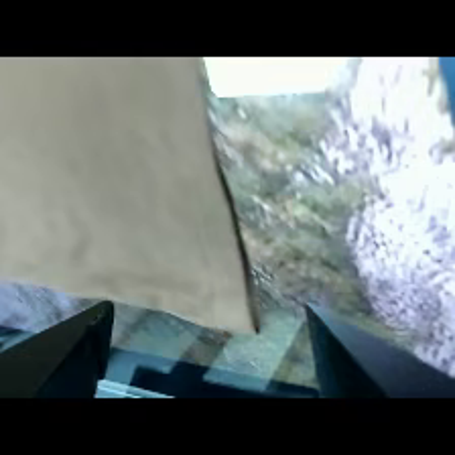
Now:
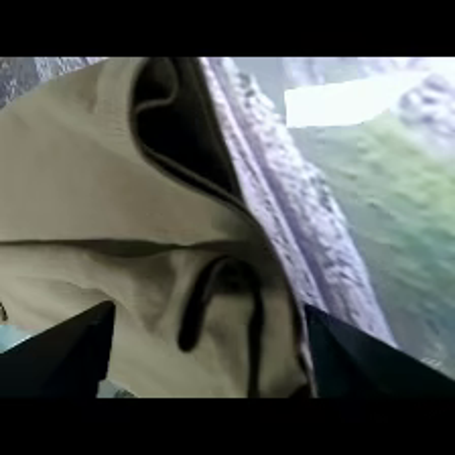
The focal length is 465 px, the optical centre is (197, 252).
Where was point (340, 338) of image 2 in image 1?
on the gripper
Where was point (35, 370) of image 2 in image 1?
on the gripper
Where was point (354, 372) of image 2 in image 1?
on the gripper
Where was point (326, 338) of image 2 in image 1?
on the gripper
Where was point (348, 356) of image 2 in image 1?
on the gripper
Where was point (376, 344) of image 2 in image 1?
on the gripper
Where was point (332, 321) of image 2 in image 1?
on the gripper
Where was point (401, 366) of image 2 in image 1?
on the gripper
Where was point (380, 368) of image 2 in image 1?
on the gripper
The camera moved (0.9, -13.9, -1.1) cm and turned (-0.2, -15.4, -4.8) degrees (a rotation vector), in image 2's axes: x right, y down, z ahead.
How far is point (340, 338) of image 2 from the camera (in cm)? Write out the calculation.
Match in image 1: it moves with the camera, so can't triangulate
Estimated depth ≈ 14.7 cm
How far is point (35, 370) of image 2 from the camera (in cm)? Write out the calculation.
Match in image 1: it moves with the camera, so can't triangulate
Estimated depth ≈ 13.6 cm
